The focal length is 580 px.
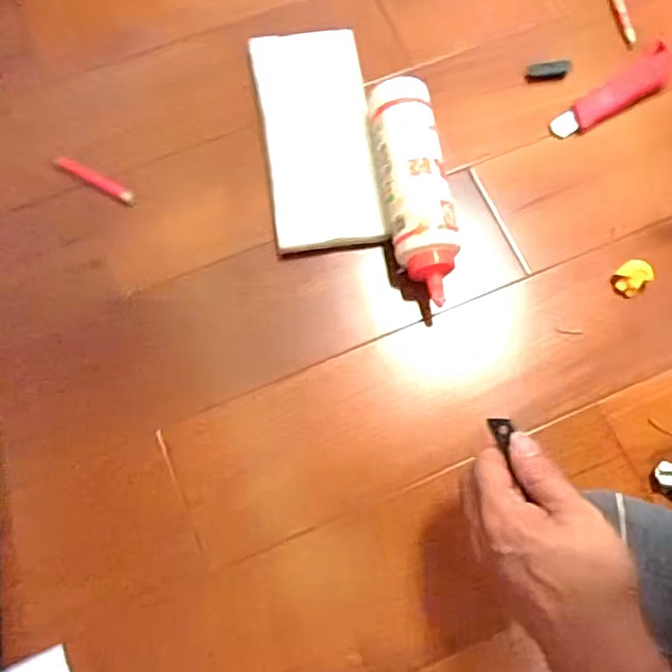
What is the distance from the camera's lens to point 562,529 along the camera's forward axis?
33.3 centimetres

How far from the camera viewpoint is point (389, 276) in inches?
21.44

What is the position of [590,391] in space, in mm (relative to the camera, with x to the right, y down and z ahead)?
(225, 49, 516)

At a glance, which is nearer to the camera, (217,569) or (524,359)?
(217,569)

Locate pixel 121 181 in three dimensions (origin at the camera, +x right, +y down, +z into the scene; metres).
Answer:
(-0.204, -0.147, 0.556)

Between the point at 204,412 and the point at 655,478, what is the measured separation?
1.259 feet

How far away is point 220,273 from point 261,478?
189 millimetres

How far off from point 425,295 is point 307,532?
0.23 meters

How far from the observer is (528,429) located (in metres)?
0.50

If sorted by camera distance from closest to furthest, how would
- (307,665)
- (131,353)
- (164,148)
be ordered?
(307,665)
(131,353)
(164,148)

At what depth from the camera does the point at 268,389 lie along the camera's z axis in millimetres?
507

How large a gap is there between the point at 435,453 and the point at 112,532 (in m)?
0.27

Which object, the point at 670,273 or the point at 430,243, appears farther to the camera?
the point at 670,273

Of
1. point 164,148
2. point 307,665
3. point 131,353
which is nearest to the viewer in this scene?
point 307,665

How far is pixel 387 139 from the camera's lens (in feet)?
1.73

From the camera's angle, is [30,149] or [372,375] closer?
[372,375]

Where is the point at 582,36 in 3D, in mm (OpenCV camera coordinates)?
(269, -326, 637)

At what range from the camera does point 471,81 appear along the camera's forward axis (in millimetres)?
612

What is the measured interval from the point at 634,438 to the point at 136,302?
0.45 meters

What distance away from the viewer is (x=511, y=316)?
0.53m

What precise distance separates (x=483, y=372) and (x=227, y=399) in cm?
22.5

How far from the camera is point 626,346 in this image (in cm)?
53.2

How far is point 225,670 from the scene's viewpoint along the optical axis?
44.7cm
